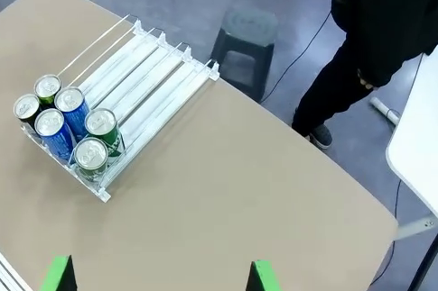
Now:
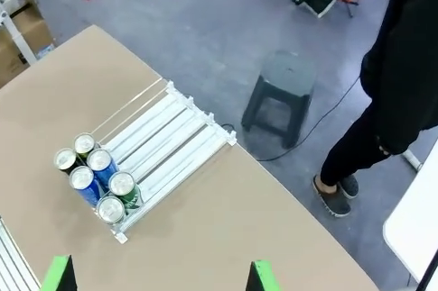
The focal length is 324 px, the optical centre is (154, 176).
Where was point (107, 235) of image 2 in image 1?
[86, 194]
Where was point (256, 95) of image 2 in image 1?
[218, 49]
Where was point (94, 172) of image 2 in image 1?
[64, 114]
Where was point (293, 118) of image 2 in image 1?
[257, 71]
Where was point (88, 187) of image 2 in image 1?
[58, 133]
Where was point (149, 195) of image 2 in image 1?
[131, 140]
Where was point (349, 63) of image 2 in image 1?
[306, 19]
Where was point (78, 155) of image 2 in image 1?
[41, 100]
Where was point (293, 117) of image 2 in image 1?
[257, 70]
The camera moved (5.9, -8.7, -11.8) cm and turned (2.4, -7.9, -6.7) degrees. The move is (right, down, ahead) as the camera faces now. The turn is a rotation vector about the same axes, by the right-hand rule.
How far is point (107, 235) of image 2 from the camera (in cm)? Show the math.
In image 1: (86, 194)
Lens distortion: small
Without the rotation = (86, 194) rotated by (-2.4, 7.9, 6.7) degrees = (129, 202)
Disparity in y = 202 - 235 = -33 px
Pixels from centre = 202 - 176 = 26 px
Depth = (focal length × move down - pixels from centre × move ahead) / disparity = (324 × (-8.7) - 26 × (-11.8)) / (-33) = (-2818.8 - (-306.8)) / (-33) = -2512 / (-33) = 76.1 cm
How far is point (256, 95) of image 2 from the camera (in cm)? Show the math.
In image 1: (218, 49)
Lens distortion: too large to triangulate
Depth by eye ≈ 152.4 cm
